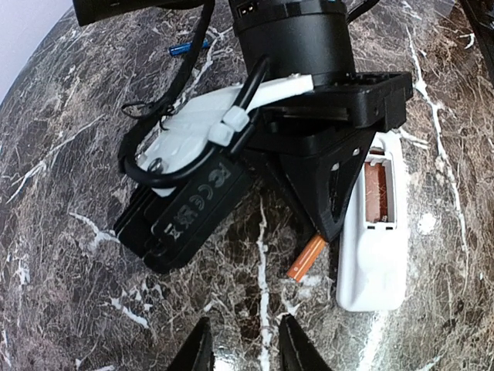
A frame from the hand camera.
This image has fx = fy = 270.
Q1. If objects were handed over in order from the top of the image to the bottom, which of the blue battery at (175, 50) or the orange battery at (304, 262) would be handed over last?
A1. the orange battery

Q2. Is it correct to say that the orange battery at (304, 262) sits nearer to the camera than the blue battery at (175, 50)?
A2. yes

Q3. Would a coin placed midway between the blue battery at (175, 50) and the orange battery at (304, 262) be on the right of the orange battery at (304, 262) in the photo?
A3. no

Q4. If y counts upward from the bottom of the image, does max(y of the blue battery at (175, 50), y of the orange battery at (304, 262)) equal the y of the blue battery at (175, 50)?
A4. yes

